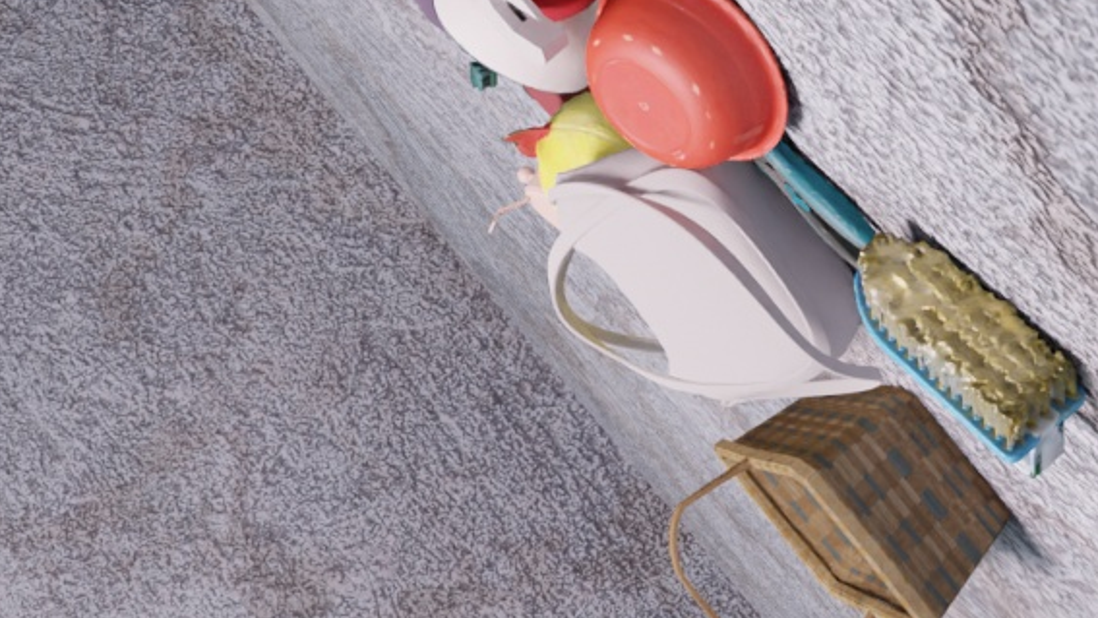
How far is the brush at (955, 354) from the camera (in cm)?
91.9
